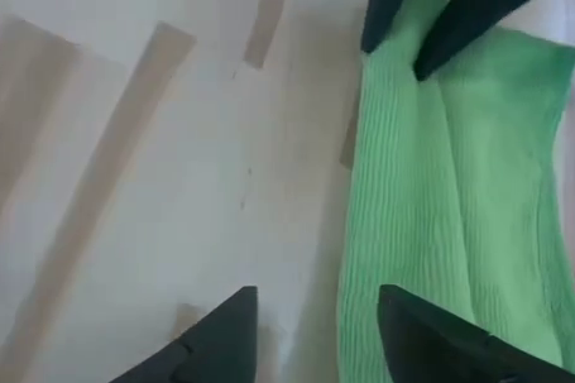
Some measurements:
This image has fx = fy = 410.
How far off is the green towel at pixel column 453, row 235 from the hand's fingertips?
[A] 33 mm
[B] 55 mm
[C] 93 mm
[C] 93 mm

